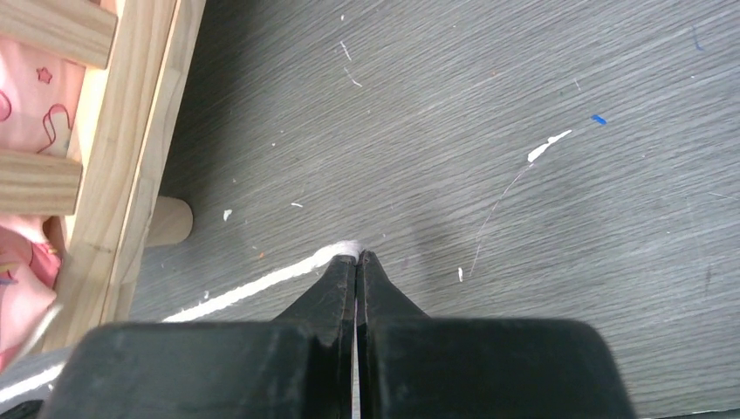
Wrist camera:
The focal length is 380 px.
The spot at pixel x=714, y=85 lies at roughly 18.7 centimetres from the camera.
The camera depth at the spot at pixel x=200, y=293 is 30.7 centimetres.
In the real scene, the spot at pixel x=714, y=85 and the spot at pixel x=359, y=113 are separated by 19.3 centimetres, point to point.
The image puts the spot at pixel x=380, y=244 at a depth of 25.0 centimetres.
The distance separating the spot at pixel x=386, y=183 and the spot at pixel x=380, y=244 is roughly 4.1 centimetres.
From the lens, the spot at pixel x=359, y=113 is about 25.9 centimetres away.
